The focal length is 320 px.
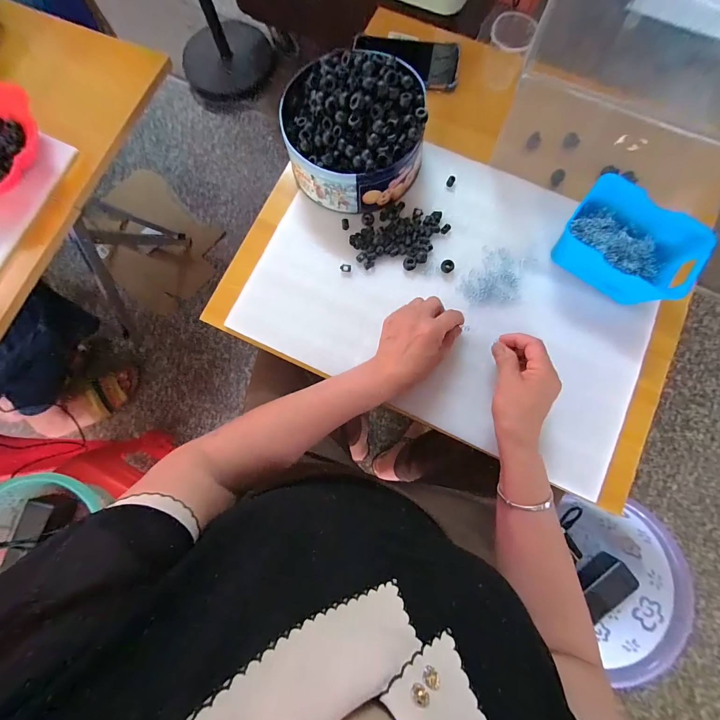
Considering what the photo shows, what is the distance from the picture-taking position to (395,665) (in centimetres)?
17.4

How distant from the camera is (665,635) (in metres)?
0.552

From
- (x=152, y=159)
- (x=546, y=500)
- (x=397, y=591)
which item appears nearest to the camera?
(x=397, y=591)

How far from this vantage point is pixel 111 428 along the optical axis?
3.063 feet

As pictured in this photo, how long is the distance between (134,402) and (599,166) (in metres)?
1.194

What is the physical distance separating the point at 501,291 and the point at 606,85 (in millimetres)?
469

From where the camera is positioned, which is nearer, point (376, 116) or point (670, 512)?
point (376, 116)

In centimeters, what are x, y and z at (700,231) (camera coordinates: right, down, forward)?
(39.3, -14.9, 37.4)

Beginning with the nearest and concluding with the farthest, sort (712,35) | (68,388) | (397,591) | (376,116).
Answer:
(397,591)
(376,116)
(712,35)
(68,388)

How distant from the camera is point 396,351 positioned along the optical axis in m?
0.368

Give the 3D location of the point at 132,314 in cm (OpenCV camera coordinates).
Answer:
(-64.0, -12.7, 91.0)

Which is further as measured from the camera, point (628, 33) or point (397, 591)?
point (628, 33)

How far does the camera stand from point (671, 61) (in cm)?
49.0

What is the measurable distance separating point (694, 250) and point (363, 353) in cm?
41.5

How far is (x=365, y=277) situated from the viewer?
0.449 metres

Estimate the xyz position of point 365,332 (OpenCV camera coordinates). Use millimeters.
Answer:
(7, -38, 441)

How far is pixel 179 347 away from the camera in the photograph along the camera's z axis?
96.8 centimetres

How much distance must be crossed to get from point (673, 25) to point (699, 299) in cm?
75.7

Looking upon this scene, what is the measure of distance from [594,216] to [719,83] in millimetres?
304

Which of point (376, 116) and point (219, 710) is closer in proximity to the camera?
point (219, 710)

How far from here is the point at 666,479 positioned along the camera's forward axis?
0.862m

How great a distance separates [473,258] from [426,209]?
0.322ft

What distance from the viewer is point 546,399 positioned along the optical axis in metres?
0.342
